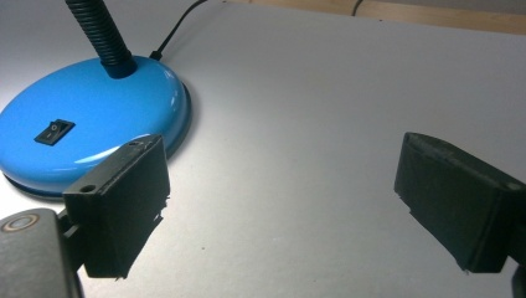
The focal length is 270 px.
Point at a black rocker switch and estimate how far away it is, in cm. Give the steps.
Pixel: (61, 127)
Edges: (43, 143), (65, 121)
Span in the image = sqrt((65 - 43)^2 + (143 - 121)^2) = 31 px
True span: about 2.1 cm
Distance from the camera = focal length * true span / span in the image = 270 * 2.1 / 31 = 18.3 cm
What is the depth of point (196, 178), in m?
0.18
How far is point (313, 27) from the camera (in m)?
0.30
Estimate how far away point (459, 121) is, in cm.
20.9
